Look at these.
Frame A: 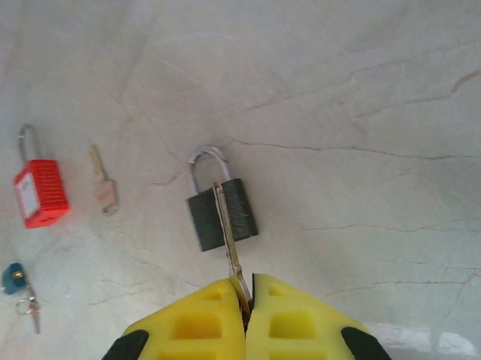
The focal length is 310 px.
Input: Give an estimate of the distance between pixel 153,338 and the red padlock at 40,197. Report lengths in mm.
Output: Roughly 217 mm
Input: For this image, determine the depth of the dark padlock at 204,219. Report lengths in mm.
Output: Roughly 151 mm
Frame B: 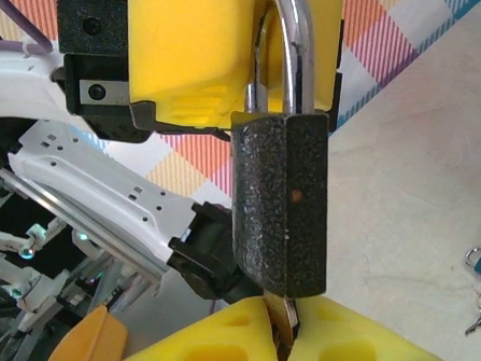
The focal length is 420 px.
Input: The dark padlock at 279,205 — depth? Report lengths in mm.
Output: Roughly 66 mm
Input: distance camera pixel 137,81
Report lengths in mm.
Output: Roughly 94 mm
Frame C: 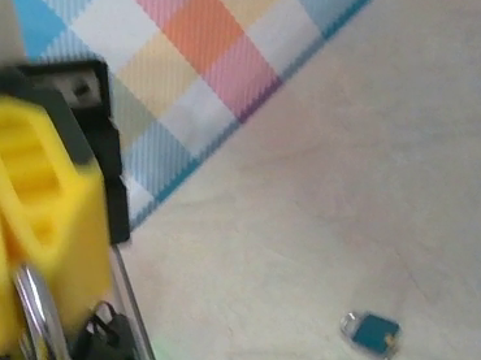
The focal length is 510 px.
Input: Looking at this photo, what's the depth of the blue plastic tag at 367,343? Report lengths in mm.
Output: Roughly 356 mm
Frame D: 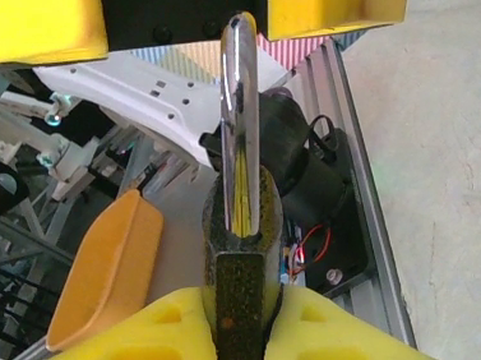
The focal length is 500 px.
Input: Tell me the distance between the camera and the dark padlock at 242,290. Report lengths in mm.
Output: Roughly 73 mm
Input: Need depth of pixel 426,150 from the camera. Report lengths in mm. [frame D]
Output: Roughly 449 mm
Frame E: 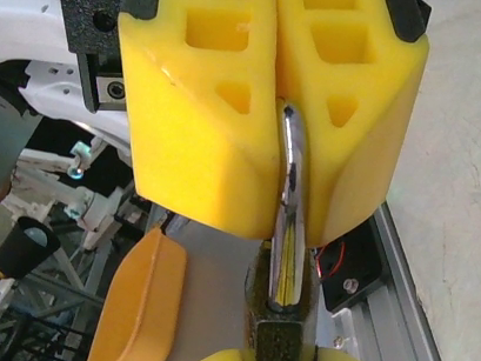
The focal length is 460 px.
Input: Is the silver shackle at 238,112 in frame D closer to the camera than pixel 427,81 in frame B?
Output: Yes
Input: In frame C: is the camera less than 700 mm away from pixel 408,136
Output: Yes
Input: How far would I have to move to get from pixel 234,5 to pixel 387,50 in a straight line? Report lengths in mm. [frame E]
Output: Roughly 27 mm
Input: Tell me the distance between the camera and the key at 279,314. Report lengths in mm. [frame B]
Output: Roughly 80 mm
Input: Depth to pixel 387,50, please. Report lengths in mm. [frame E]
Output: Roughly 77 mm
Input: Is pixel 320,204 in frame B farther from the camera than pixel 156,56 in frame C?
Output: No
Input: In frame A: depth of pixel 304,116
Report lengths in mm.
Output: Roughly 132 mm
